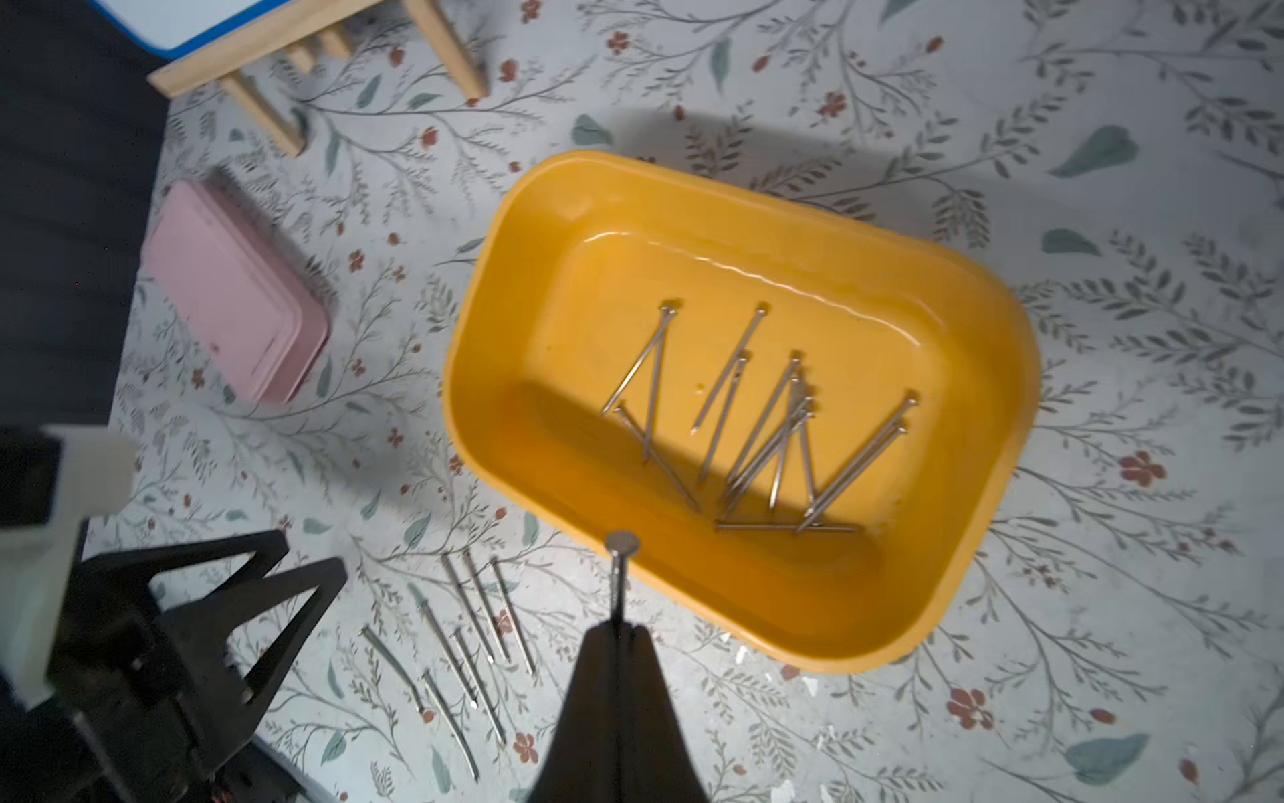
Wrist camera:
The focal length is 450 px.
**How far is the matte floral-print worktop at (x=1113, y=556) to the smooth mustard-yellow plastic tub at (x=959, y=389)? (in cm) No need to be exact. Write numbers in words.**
nine centimetres

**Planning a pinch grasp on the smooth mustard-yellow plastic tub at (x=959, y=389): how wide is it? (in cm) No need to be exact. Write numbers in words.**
seventeen centimetres

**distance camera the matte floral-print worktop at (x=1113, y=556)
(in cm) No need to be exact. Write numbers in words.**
twenty centimetres

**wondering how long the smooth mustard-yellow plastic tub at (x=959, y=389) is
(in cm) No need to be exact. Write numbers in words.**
twenty-five centimetres

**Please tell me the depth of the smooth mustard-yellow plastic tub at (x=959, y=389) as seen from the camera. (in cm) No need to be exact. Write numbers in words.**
twenty-one centimetres

